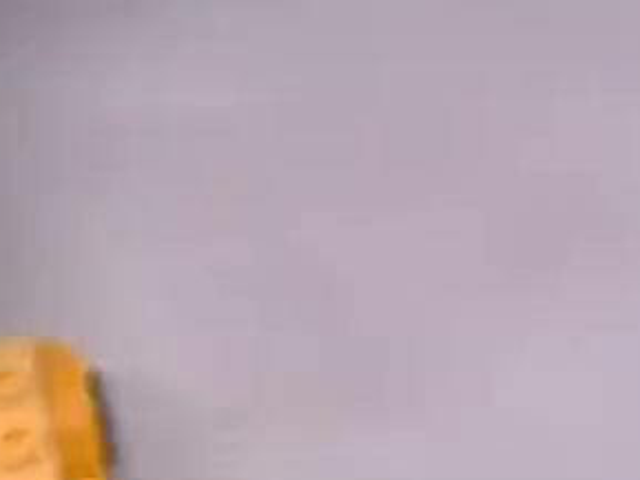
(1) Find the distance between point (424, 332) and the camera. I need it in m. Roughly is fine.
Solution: 0.28 metres
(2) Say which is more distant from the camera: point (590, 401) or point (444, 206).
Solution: Point (444, 206)
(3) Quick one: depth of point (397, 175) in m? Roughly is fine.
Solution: 0.33 metres
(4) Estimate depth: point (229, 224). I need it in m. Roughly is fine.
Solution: 0.30 metres
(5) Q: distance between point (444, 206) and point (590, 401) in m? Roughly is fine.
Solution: 0.09 metres
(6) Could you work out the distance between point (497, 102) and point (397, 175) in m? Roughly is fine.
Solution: 0.07 metres
